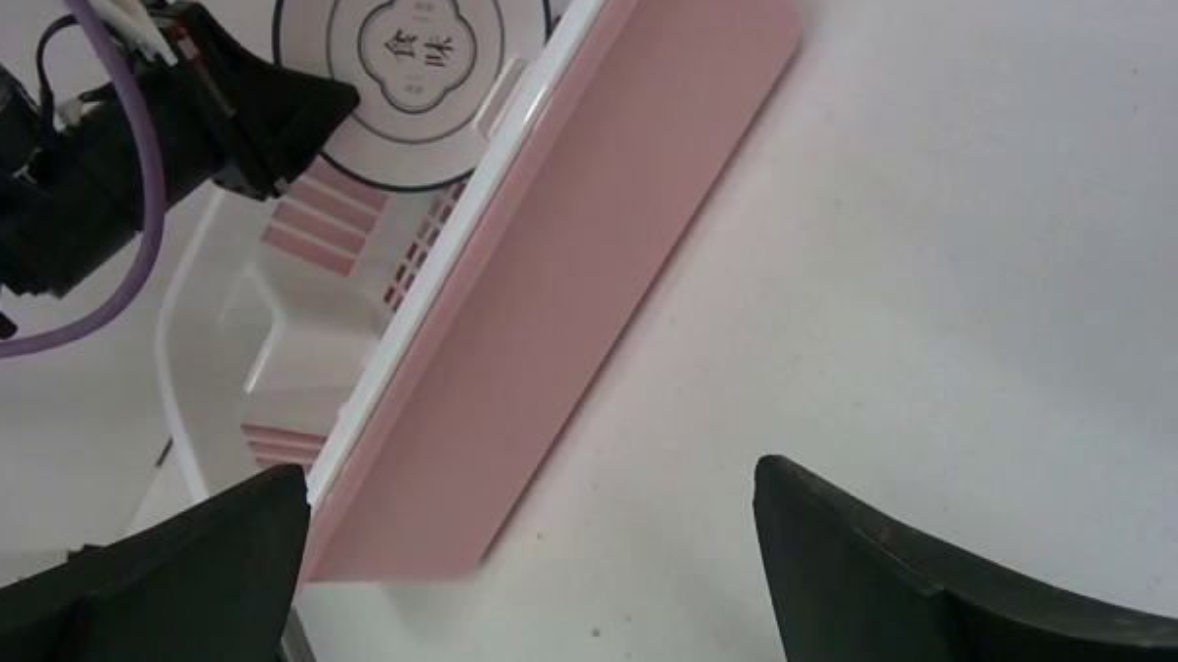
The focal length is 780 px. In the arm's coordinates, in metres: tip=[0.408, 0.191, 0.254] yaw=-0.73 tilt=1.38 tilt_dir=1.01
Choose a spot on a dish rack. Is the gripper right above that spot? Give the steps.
Dish rack: pixel (403, 346)
Going straight down, the gripper lands at: (919, 608)
Gap right in the image: about -0.148 m
Gap up in the image: about 0.110 m
Image right, in the arm's axes = (cos(yaw), sin(yaw)) = (cos(-0.73), sin(-0.73)) = (0.745, -0.667)
Image up, in the arm's axes = (-sin(yaw), cos(yaw)) = (0.667, 0.745)
Move = gap right * image right + gap up * image up = -0.148 * (0.745, -0.667) + 0.110 * (0.667, 0.745) = (-0.037, 0.181) m
New position = tip + move = (0.408, 0.191) + (-0.037, 0.181) = (0.371, 0.372) m
Length of the move = sqrt((-0.037)^2 + 0.181^2) = 0.185 m
Lined up (within 0.02 m)? 0.185 >= 0.02, so no
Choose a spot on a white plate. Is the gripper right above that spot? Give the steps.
White plate: pixel (407, 0)
Going straight down, the gripper lands at: (919, 608)
Gap right in the image: about -0.182 m
Gap up in the image: about 0.363 m
Image right, in the arm's axes = (cos(yaw), sin(yaw)) = (cos(-0.73), sin(-0.73)) = (0.745, -0.667)
Image up, in the arm's axes = (-sin(yaw), cos(yaw)) = (0.667, 0.745)
Move = gap right * image right + gap up * image up = -0.182 * (0.745, -0.667) + 0.363 * (0.667, 0.745) = (0.107, 0.392) m
New position = tip + move = (0.408, 0.191) + (0.107, 0.392) = (0.515, 0.583) m
Length of the move = sqrt(0.107^2 + 0.392^2) = 0.406 m
Lined up (within 0.02 m)? 0.406 >= 0.02, so no
